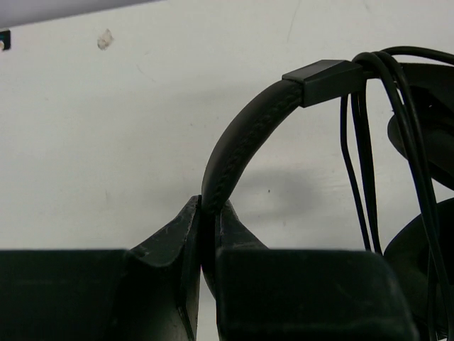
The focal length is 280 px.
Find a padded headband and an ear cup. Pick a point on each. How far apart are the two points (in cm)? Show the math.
Padded headband: at (241, 142), depth: about 11.6 cm
Ear cup: at (441, 148), depth: about 12.6 cm
Offset in the image plane: about 9.2 cm
Depth offset = 12.6 - 11.6 = 1.0 cm
Straight-line distance = sqrt(offset in the image plane^2 + depth offset^2) = sqrt(9.2^2 + 1.0^2) = 9.3 cm
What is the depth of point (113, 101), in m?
0.398
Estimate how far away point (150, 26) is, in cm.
40.8
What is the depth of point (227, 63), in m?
0.389
